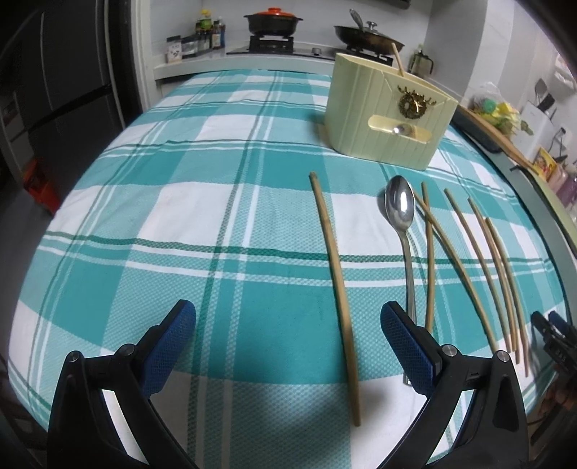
viewer distance to the metal spoon at pixel (402, 231) (millimeters): 194
viewer distance to the cream utensil holder at pixel (386, 115) (millimeters): 212
viewer distance to the teal plaid tablecloth at pixel (180, 224) (millimeters): 178
viewer distance to the point at (349, 236) (millimeters): 186
